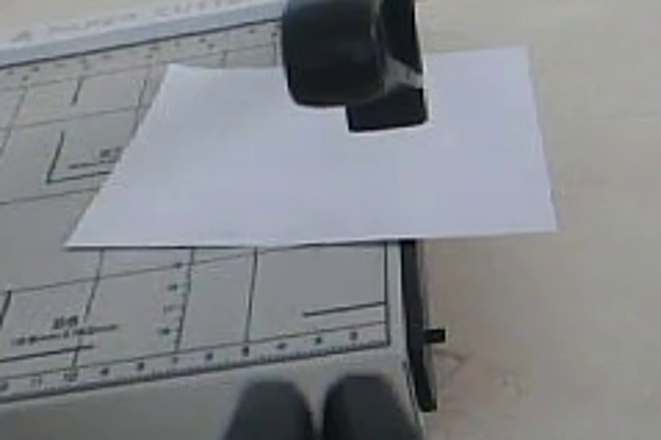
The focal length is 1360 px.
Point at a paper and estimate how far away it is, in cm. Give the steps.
Pixel: (230, 167)
Edges: (121, 163), (540, 139)
Span in pixels = sqrt((540 - 121)^2 + (163 - 139)^2) = 420 px
Real span: about 14.5 cm
Distance from the camera = focal length * real span / span in pixels = 1360 * 14.5 / 420 = 47.0 cm
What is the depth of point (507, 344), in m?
0.411
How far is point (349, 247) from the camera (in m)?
0.404
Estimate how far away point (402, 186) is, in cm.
42.3
